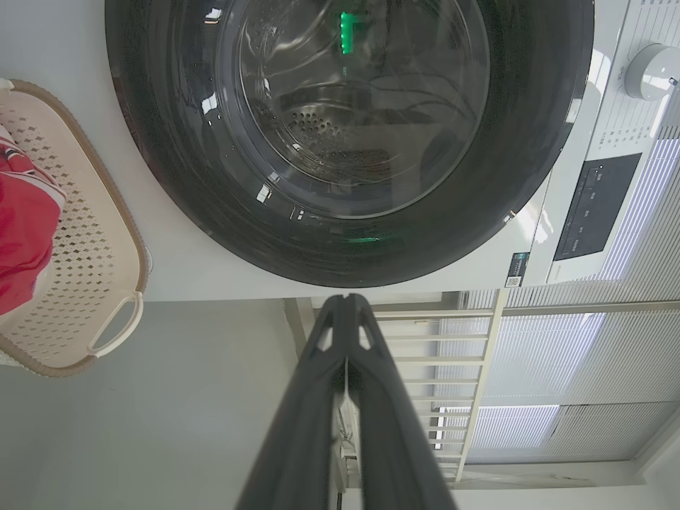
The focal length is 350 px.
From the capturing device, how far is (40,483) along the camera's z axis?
0.471 meters

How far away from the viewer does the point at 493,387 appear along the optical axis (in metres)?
2.386

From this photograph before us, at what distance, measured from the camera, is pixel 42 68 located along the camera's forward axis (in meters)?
0.408

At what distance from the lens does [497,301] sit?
5.752ft

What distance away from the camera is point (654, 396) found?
7.470ft

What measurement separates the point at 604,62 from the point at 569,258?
0.888 feet

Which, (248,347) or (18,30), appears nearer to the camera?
(18,30)

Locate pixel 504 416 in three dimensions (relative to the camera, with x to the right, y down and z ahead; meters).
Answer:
(1.294, 1.273, 2.591)

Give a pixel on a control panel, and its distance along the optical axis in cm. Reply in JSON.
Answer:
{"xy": [592, 205], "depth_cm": 47.2}

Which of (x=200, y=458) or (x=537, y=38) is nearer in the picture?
(x=537, y=38)

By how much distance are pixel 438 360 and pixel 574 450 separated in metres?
1.889

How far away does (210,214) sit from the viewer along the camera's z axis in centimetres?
45.8

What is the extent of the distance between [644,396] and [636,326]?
2.662 ft

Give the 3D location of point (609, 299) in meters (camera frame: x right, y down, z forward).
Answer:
(1.500, 0.251, 1.843)

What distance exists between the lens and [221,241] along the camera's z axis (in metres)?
0.481

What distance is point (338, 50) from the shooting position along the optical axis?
433 mm

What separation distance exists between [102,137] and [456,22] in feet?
1.481

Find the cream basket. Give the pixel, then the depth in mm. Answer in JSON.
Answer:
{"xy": [97, 234], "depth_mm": 514}

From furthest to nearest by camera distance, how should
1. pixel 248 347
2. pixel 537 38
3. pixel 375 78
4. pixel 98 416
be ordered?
pixel 248 347 > pixel 98 416 > pixel 375 78 > pixel 537 38
